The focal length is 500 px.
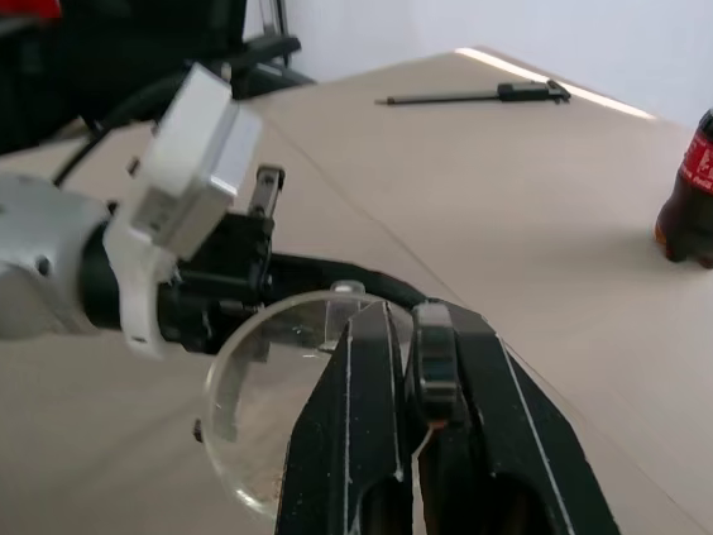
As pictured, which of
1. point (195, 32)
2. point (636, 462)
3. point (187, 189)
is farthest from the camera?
point (195, 32)

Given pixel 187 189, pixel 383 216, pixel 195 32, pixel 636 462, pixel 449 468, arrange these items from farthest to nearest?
pixel 195 32 → pixel 383 216 → pixel 636 462 → pixel 187 189 → pixel 449 468

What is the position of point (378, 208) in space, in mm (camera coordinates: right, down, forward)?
(19, -51, 424)

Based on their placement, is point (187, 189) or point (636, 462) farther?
point (636, 462)

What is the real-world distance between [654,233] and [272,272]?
0.33m

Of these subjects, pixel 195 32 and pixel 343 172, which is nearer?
pixel 343 172

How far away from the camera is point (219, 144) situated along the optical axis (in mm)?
169

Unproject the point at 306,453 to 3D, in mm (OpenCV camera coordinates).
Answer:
(-6, 23, 61)

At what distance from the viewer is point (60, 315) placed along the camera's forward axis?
221 mm

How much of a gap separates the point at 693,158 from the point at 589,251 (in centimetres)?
8.9

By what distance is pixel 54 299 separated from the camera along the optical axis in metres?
0.21

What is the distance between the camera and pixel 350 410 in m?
0.06

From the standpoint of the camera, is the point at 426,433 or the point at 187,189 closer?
the point at 426,433

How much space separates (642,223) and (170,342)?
14.46 inches

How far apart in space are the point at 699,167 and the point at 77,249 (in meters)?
0.38

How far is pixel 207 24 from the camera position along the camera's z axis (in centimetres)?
96.4

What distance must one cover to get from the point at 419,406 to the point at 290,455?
1.8cm

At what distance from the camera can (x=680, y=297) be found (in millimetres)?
340

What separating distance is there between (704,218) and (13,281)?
0.41 m

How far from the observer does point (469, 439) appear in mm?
62

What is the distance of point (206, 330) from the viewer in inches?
8.34

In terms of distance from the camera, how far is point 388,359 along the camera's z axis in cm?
7.4

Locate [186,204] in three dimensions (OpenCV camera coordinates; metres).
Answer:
(-0.058, -0.022, 0.171)
